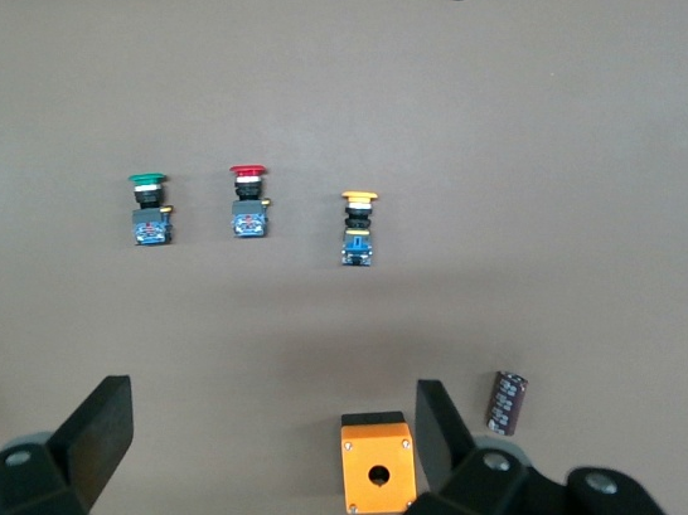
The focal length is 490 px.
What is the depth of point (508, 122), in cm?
54.0
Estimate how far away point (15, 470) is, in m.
0.102
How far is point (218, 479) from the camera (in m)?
0.567
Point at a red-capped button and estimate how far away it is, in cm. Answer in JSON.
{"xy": [247, 204], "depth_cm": 52.8}
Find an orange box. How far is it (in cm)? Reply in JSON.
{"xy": [378, 477], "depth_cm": 50.3}
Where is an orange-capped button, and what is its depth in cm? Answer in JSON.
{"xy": [355, 228], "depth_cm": 52.2}
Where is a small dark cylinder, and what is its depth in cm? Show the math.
Position in the image: (507, 401)
Edges: (489, 399), (520, 407)
Size in the image = √((520 - 489)² + (407 - 399)²) = 32 px
Real size ≈ 3.3 cm
Depth = focal length · real size / size in the image = 490 · 3.3 / 32 = 50.5 cm
